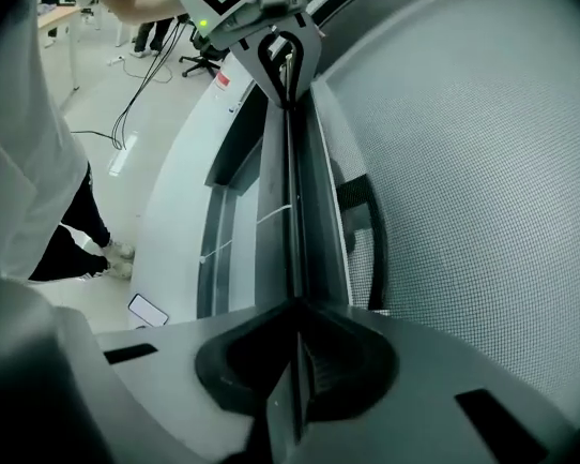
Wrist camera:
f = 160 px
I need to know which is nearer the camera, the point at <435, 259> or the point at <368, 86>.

The point at <435, 259>, it seems.

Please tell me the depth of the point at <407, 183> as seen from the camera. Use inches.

5.4 inches or so.

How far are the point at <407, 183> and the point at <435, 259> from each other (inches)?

Roughly 3.1 inches.

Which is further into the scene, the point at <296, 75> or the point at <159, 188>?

The point at <159, 188> is further away.

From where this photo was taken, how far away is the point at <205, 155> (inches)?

About 31.9 inches from the camera.

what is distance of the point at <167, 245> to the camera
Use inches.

Somewhere near 25.3 inches.

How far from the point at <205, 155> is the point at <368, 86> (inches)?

roughly 35.2 inches

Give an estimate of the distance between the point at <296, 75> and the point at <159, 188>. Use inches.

I'd say 32.3 inches.

